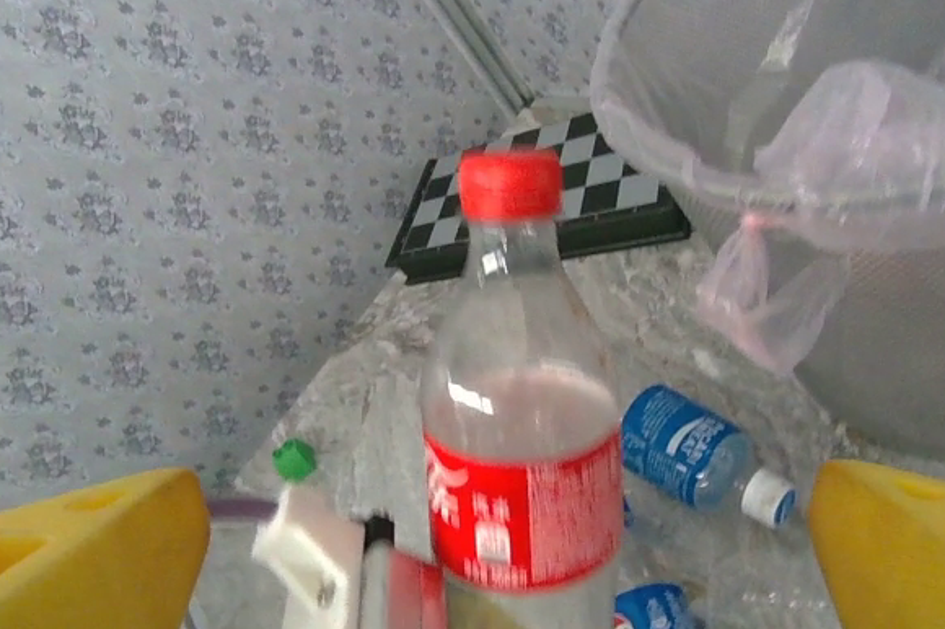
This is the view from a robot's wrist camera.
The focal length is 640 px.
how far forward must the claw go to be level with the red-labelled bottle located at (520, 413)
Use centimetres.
7.3
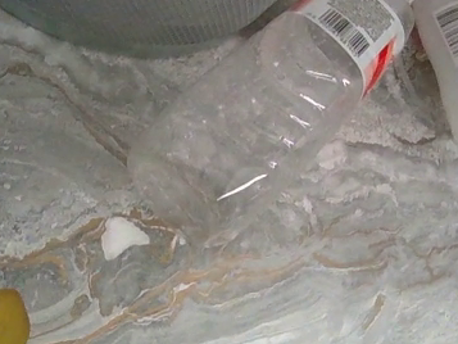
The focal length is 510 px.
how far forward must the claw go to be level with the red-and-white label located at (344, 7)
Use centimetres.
19.4
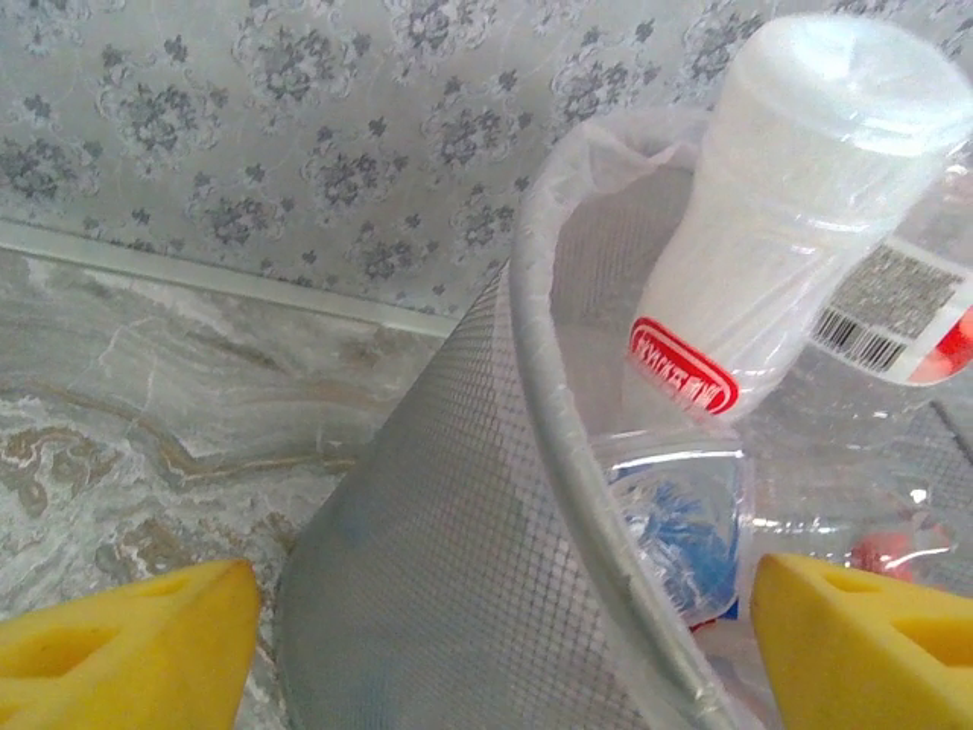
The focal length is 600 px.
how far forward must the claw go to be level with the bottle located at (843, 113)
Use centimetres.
6.5
